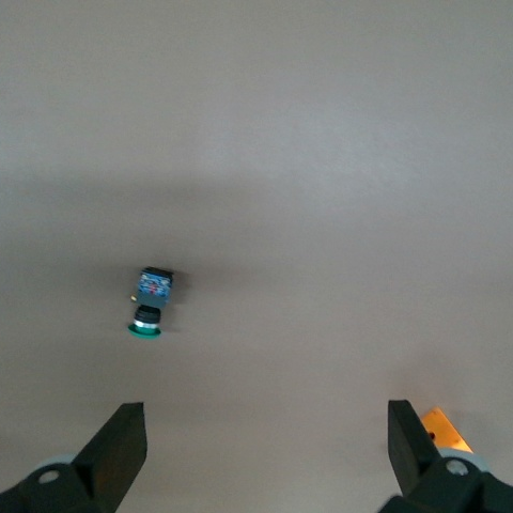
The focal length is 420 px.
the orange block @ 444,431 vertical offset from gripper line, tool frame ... down: 20.1 cm
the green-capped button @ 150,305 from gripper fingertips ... 34.8 cm
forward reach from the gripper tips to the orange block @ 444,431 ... 33.6 cm
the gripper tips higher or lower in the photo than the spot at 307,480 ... higher
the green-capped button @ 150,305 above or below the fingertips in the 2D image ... above
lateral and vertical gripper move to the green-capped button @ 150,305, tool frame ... left: 15.2 cm; down: 3.0 cm
